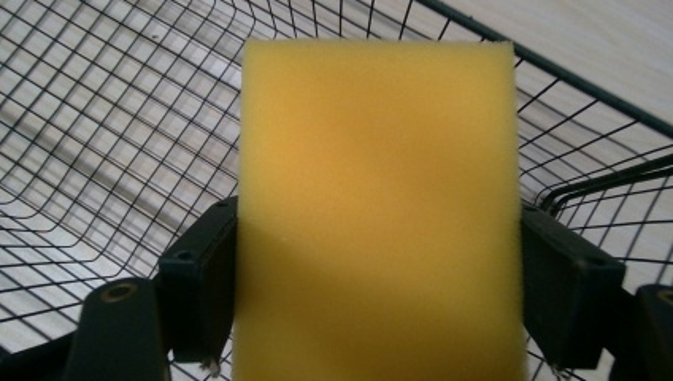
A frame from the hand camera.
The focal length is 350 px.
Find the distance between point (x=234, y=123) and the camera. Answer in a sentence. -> From the viewpoint of this photo, point (x=234, y=123) is 6.9 inches away.
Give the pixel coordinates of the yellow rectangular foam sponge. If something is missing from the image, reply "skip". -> (x=380, y=207)
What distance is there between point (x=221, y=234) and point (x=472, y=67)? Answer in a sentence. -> Going straight from point (x=221, y=234) to point (x=472, y=67) covers 2.7 inches.
